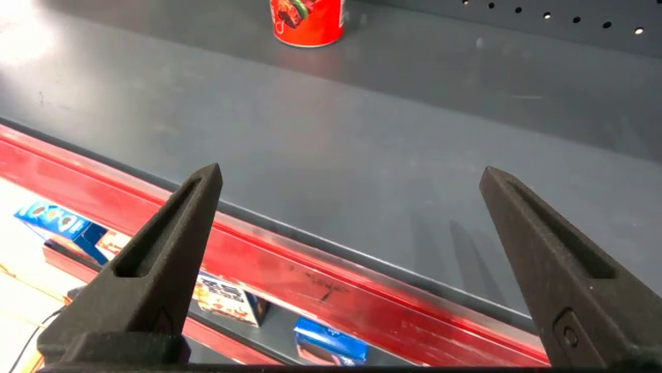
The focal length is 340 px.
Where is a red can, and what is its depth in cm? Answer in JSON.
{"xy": [308, 21], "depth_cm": 33.0}
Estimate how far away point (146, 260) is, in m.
0.083
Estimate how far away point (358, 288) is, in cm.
19.7
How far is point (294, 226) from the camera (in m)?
0.214
